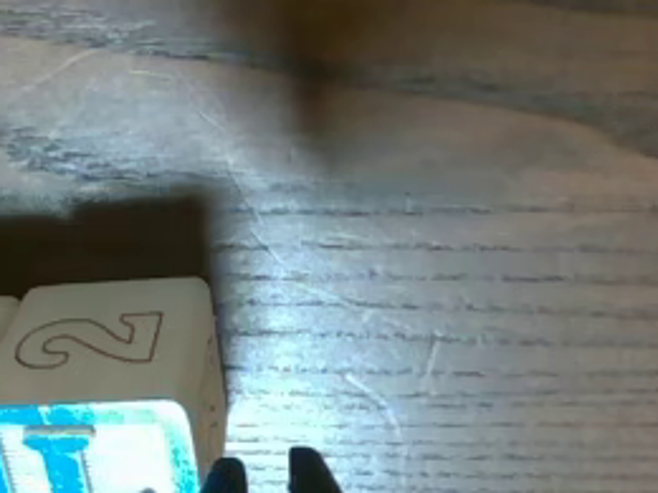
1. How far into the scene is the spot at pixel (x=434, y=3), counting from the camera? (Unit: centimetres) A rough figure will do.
11
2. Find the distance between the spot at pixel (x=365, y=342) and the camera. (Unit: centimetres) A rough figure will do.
14
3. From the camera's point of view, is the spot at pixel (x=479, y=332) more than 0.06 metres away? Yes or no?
Yes.
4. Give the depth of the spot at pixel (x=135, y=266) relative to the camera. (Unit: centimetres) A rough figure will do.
13
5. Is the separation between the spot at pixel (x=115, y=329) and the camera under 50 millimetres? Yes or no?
No.
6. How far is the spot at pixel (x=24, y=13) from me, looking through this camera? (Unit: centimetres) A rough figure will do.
11
